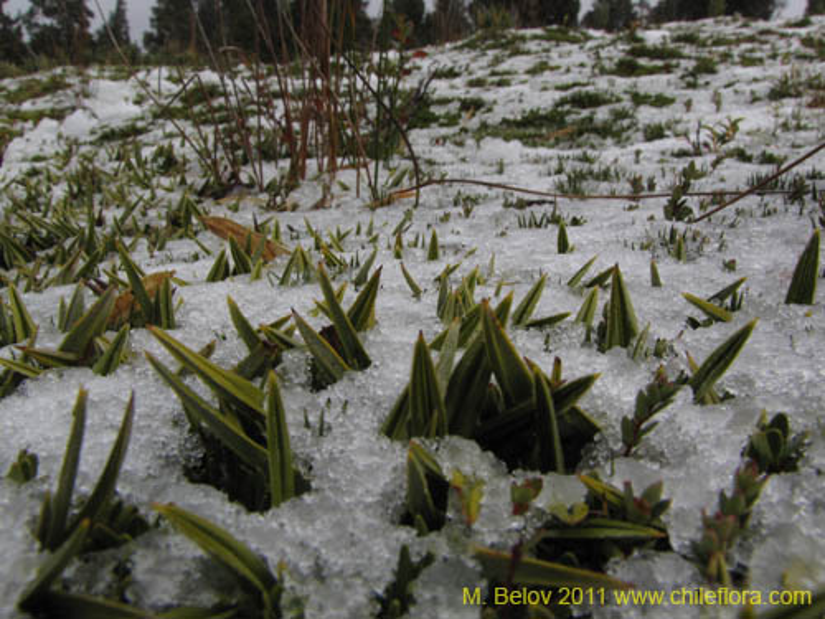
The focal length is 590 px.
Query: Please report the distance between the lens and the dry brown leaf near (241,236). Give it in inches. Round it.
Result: 18 inches
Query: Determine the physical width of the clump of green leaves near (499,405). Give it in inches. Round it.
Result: 3 inches
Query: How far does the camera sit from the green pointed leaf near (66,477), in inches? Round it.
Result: 6 inches
